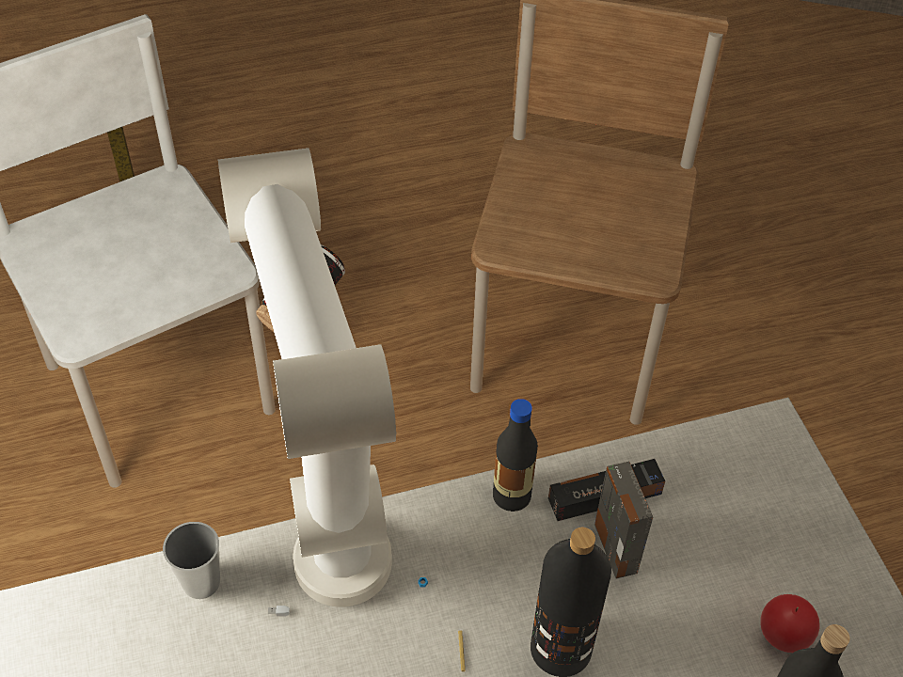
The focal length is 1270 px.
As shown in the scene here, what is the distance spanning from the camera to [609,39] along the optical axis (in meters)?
2.611

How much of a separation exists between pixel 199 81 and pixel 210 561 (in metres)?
2.213

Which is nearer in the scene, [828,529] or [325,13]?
[828,529]

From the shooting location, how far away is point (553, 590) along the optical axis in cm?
160.4

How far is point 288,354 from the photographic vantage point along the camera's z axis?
1.418m

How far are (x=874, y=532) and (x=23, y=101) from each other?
1.988 m

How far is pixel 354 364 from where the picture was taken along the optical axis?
135.8cm

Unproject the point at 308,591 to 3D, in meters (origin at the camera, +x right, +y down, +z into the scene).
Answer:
(-0.206, 0.366, 1.832)

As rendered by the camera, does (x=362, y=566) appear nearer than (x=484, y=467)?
Yes

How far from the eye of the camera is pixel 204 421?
9.575 ft

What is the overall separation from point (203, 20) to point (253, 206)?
7.984 feet

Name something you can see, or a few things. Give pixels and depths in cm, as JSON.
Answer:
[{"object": "box", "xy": [623, 519], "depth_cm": 177.7}]

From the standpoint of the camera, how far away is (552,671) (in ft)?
5.808

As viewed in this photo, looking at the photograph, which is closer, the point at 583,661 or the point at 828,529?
the point at 583,661

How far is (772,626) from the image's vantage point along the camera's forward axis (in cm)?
176.9

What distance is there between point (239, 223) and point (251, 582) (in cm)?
55.9

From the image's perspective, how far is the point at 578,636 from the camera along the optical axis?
1.679 metres

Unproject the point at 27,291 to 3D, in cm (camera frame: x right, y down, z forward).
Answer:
(-85.2, -9.4, 255.0)
